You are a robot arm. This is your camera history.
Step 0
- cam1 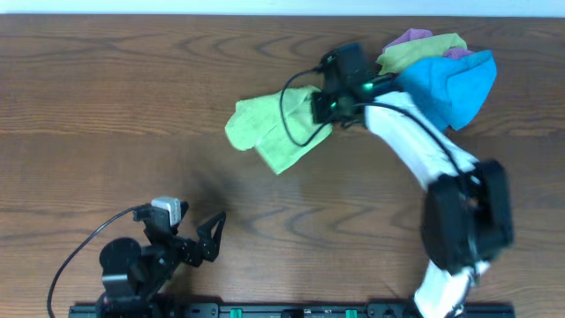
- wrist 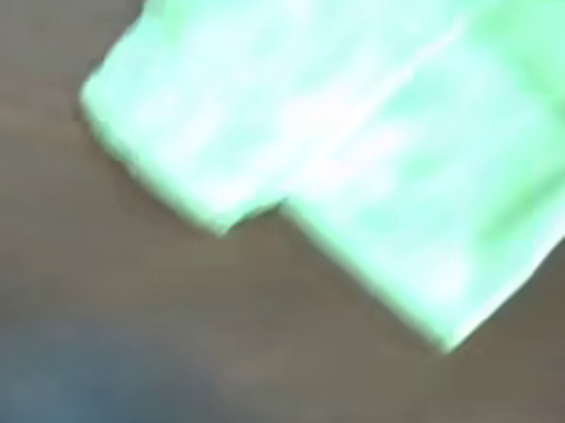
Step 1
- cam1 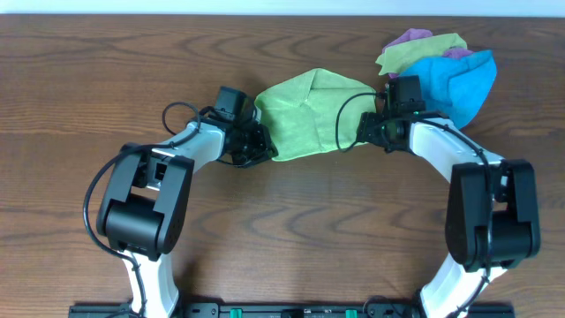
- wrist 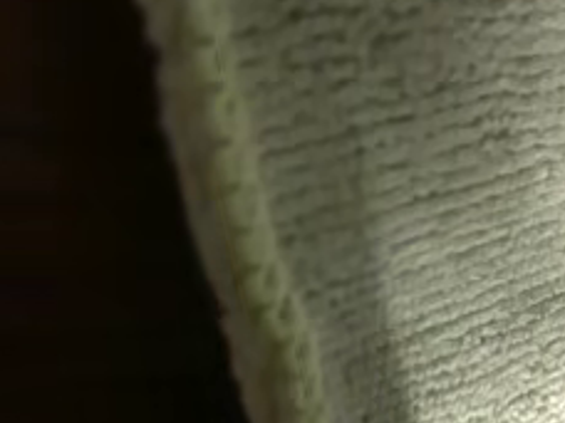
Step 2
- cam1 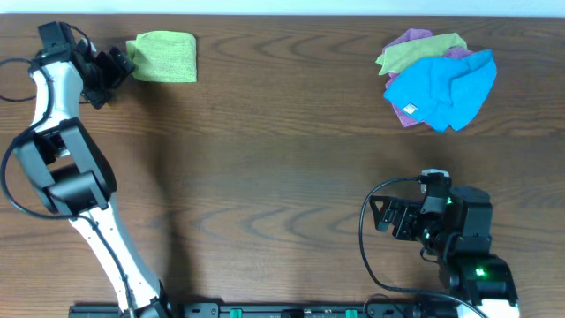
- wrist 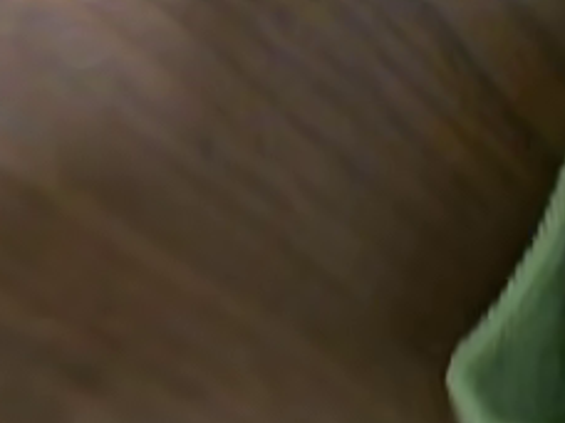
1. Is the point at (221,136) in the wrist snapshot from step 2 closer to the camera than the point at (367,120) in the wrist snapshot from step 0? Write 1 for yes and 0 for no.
1
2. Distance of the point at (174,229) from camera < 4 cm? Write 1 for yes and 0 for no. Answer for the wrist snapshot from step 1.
0
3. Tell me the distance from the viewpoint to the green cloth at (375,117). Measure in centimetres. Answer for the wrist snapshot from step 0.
36.2 cm
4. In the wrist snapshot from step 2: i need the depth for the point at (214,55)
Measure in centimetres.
11.8 cm
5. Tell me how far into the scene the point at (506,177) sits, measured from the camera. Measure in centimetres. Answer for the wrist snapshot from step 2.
13.6 cm
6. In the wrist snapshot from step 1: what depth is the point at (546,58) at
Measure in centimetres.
7.9 cm
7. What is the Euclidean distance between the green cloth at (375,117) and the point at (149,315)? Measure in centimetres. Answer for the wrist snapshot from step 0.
14.0 cm
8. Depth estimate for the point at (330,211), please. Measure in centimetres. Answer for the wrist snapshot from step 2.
12.6 cm
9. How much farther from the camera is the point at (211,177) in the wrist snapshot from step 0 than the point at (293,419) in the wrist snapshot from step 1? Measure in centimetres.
25.4 cm
